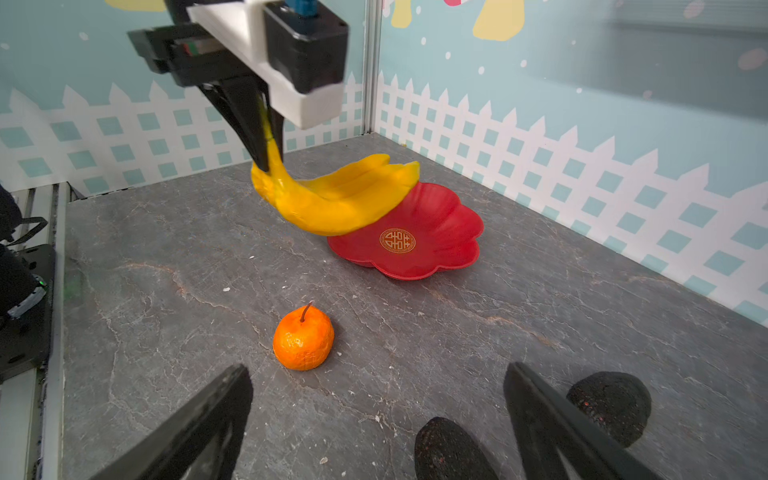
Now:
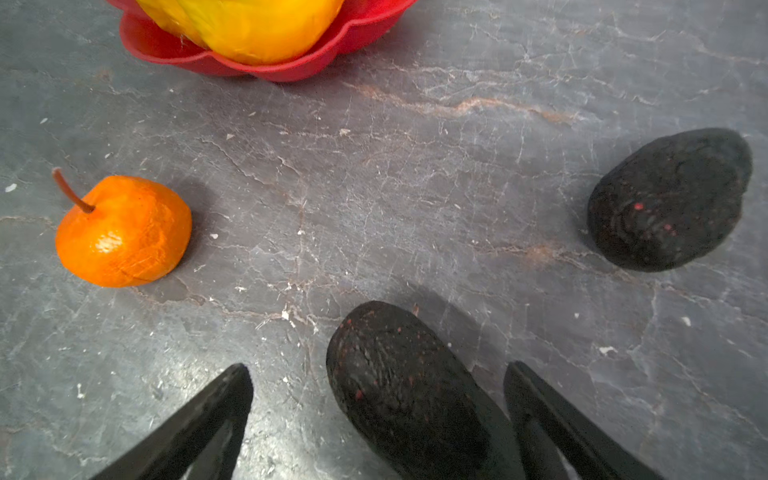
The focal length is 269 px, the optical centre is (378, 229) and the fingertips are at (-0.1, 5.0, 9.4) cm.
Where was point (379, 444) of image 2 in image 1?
out of view
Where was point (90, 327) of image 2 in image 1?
[257, 389]
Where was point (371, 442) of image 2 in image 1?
out of view
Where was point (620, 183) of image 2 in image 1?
[577, 389]
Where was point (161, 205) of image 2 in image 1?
[331, 328]
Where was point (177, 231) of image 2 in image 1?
[330, 344]
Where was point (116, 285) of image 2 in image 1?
[293, 365]
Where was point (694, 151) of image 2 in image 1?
[613, 382]
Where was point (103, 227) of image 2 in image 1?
[308, 331]
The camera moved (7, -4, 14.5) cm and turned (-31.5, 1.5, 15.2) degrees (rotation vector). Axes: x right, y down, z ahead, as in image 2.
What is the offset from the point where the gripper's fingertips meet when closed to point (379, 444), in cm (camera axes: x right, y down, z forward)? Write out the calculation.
In image 1: out of view, so can't triangulate
Estimated depth ≈ 10.2 cm
Right of the camera ≈ 0.1 cm
Down from the camera ≈ 7.6 cm
From the fingertips = (right, down, depth) − fingertips = (0.1, 7.6, 10.2) − (-0.1, 5.0, 9.4) = (0.2, 2.6, 0.8) cm
Would the fingertips close on that exact spot? no
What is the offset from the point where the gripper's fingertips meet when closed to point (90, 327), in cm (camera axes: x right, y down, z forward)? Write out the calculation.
In image 1: (257, 389)
Lens distortion: small
Without the rotation = (257, 389) rotated by (31.5, -1.5, -15.2) degrees = (290, 249)
Parallax in x = 290 − 90 = 200 px
Pixels from centre = 290 − 378 = -88 px
Depth = (focal length × move right − pixels from centre × move ahead) / parallax = (269 × 7 − (-88) × 14.5) / 200 = (1883 − (-1276)) / 200 = 3159 / 200 = 15.8 cm
Right of the camera ≈ -16.9 cm
Down from the camera ≈ 5.4 cm
From the fingertips = (right, down, depth) − fingertips = (-16.9, 5.4, 15.8) − (-0.1, 5.0, 9.4) = (-16.8, 0.4, 6.4) cm
Would the fingertips close on that exact spot? no
